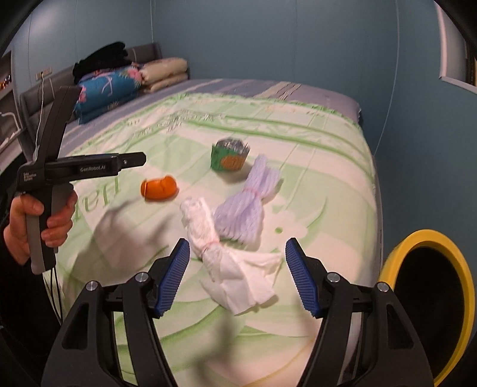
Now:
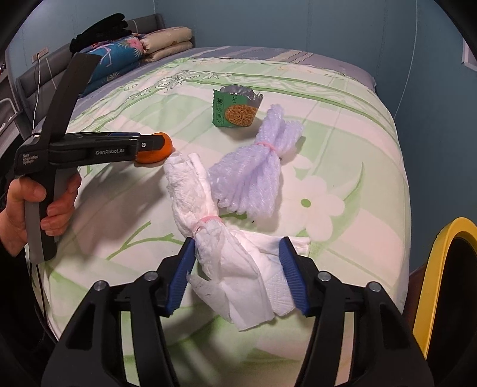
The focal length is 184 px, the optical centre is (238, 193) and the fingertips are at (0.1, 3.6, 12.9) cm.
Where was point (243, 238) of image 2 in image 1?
[235, 254]
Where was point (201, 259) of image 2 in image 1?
[208, 268]
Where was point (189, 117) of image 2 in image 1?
[190, 160]
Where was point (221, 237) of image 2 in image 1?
[220, 254]
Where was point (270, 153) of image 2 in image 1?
[255, 197]
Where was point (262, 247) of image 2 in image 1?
[248, 260]
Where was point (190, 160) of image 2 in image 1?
[200, 203]
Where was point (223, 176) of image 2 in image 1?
[223, 216]
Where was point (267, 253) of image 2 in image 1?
[251, 263]
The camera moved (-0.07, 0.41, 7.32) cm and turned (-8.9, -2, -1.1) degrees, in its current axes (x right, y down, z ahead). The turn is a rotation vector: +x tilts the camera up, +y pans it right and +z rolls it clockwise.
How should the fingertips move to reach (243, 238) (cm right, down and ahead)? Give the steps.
Match in image 1: (235, 254)
Lens distortion: too large to triangulate
Depth by eye ≈ 12.2 cm
Right of the camera = (x − centre x) × depth / focal length = (243 − 238) × 12.2 / 184 = 0.3 cm
Down from the camera = (y − centre y) × depth / focal length = (238 − 193) × 12.2 / 184 = 3.0 cm
From the fingertips = (right, down, depth) − fingertips = (0.3, 3.0, 12.2) − (0.1, 3.6, 12.9) = (0.2, -0.6, -0.7) cm
Is that point where the fingertips would close? yes
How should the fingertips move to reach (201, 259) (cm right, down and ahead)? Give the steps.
Match in image 1: (208, 268)
Lens distortion: too large to triangulate
Depth by eye ≈ 11.0 cm
Right of the camera ≈ -2.3 cm
Down from the camera ≈ 4.2 cm
From the fingertips = (right, down, depth) − fingertips = (-2.3, 4.2, 11.0) − (0.1, 3.6, 12.9) = (-2.4, 0.6, -1.9) cm
Is that point where the fingertips would close? maybe
